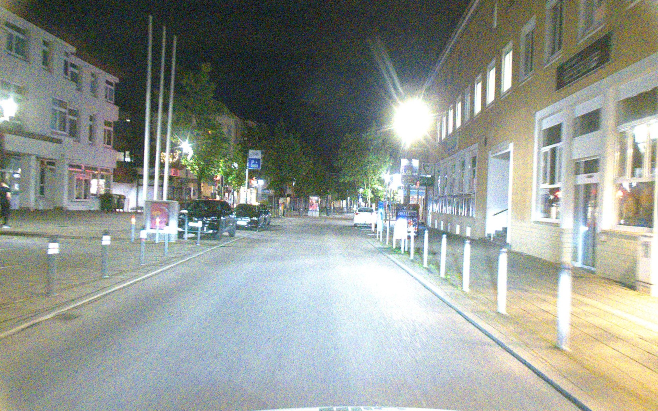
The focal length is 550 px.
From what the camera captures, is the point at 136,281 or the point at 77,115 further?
the point at 77,115

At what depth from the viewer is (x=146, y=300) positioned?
838cm

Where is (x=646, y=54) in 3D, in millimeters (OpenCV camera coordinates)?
(6301, -2852, 11179)

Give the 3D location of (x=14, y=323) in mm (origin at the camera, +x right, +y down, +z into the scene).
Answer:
(-3785, 1373, 6545)

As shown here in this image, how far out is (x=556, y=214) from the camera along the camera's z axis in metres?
16.8

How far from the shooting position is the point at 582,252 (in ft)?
47.9

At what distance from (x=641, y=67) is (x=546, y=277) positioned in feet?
15.1

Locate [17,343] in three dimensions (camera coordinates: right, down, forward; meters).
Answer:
(-3.23, 1.37, 5.64)

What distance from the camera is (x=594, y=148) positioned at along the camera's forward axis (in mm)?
13799

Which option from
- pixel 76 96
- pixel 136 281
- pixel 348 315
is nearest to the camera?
pixel 348 315

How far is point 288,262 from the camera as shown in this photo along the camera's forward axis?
14.7m

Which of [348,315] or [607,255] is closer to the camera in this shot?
[348,315]

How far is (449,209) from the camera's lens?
3472cm

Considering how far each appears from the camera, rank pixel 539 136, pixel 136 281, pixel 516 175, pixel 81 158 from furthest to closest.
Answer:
pixel 81 158
pixel 516 175
pixel 539 136
pixel 136 281

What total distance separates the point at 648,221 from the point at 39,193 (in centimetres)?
3772

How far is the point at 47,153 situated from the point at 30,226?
1240 cm

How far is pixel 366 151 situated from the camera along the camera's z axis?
197 feet

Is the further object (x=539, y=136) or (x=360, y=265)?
(x=539, y=136)

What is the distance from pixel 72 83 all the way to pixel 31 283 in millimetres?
33976

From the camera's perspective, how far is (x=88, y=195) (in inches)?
1745

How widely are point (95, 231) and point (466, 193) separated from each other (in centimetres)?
1835

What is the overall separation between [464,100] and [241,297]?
24.5 metres

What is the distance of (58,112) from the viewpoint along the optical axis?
124ft
